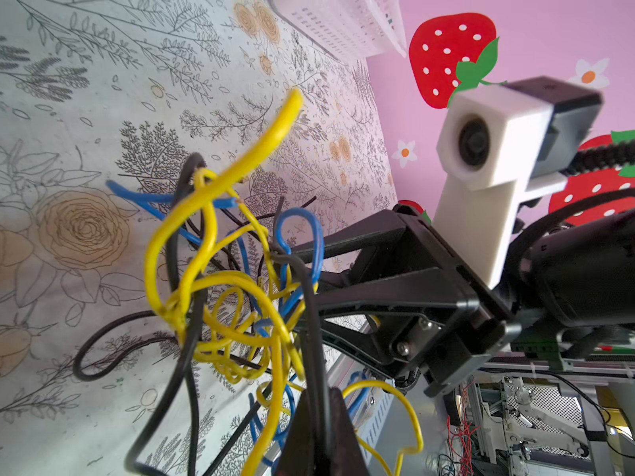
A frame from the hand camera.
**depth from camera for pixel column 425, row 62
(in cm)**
61.7 centimeters

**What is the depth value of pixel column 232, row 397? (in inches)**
7.4 inches

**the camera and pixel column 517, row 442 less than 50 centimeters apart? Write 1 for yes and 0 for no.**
0

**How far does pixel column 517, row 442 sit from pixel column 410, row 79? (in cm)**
127.9 centimeters

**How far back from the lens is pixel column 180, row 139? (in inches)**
7.6 inches

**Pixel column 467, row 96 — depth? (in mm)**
109 millimeters

